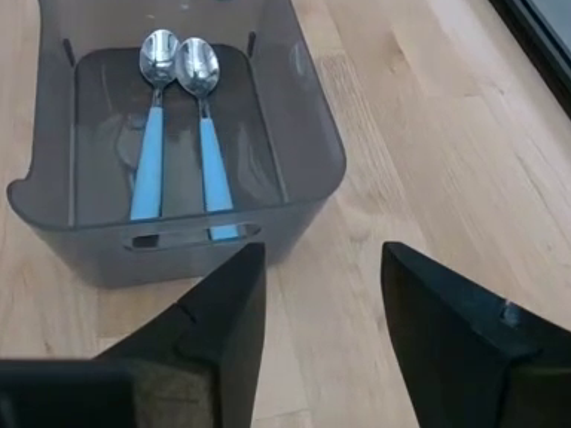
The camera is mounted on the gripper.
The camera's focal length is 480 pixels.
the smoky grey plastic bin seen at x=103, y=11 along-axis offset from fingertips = 9 inches
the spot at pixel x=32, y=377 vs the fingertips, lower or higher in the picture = lower
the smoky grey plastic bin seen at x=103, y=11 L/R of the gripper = left
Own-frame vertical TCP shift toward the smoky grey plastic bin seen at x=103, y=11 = up
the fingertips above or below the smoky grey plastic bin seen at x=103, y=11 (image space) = below
